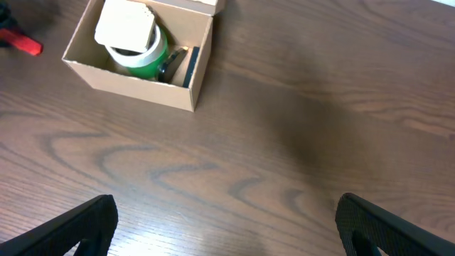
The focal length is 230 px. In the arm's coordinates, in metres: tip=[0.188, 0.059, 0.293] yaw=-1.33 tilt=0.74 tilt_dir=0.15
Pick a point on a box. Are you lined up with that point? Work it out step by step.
Box: at (183, 15)
Spot straight below the gripper: (210, 203)
Gap right in the picture ≈ -0.053 m
Gap up in the picture ≈ 0.294 m
Picture right, in the arm's axes = (cos(yaw), sin(yaw)) = (cos(-1.33), sin(-1.33)) = (0.238, -0.971)
Picture up, in the arm's axes = (-sin(yaw), cos(yaw)) = (0.971, 0.238)
Move = gap right × picture right + gap up × picture up = -0.053 × (0.238, -0.971) + 0.294 × (0.971, 0.238) = (0.273, 0.121) m
Goal = tip + move = (0.188, 0.059) + (0.273, 0.121) = (0.461, 0.180) m
Length of the move = √(0.273² + 0.121²) = 0.299 m
Lined up (within 0.02 m)? 0.299 ≥ 0.02, so no
